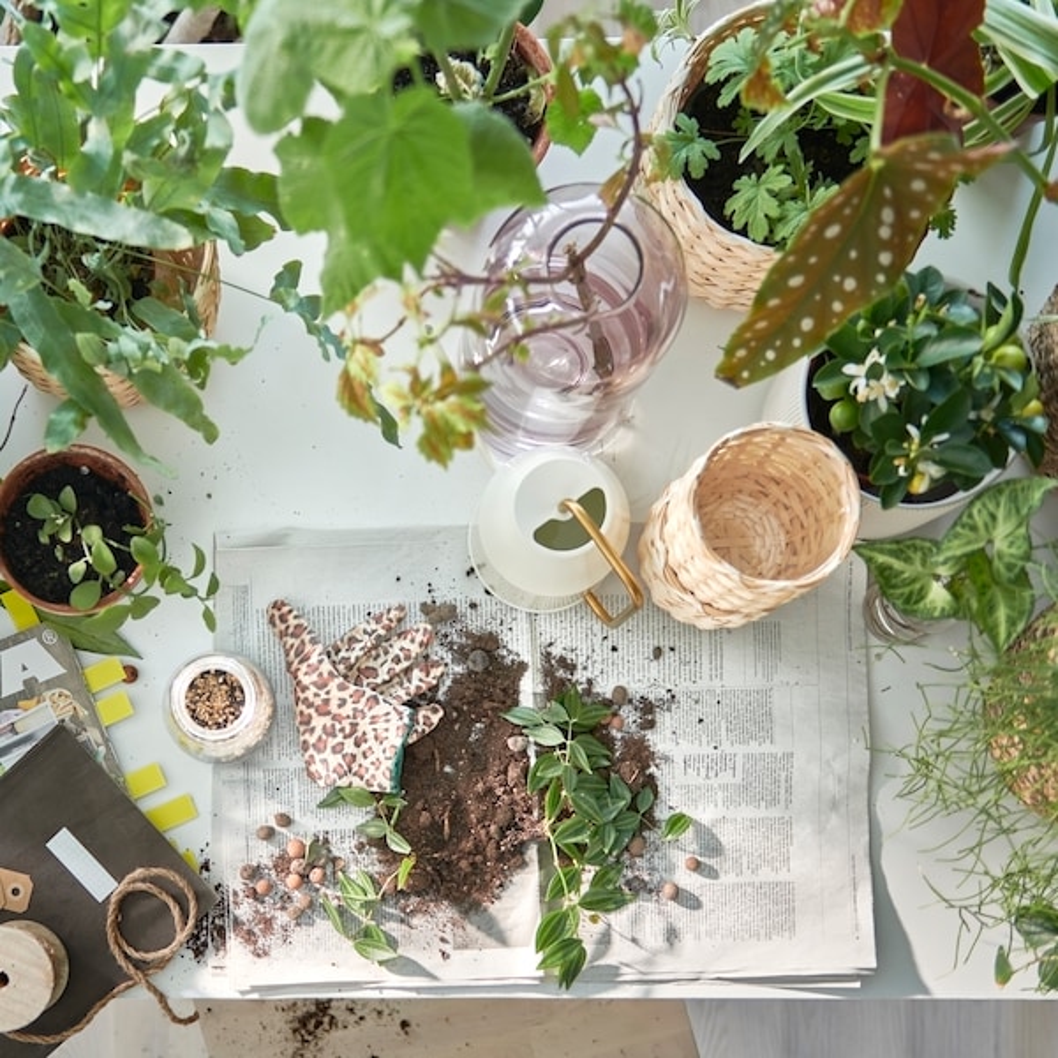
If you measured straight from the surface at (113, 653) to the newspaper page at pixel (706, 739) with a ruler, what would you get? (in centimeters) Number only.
50.2

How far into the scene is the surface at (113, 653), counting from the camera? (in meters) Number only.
1.553

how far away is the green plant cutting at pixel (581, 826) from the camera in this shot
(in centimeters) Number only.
155.4

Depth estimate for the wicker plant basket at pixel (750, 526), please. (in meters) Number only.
1.540

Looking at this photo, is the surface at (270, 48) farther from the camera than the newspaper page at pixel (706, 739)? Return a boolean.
False

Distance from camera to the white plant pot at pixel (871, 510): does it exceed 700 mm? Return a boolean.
True

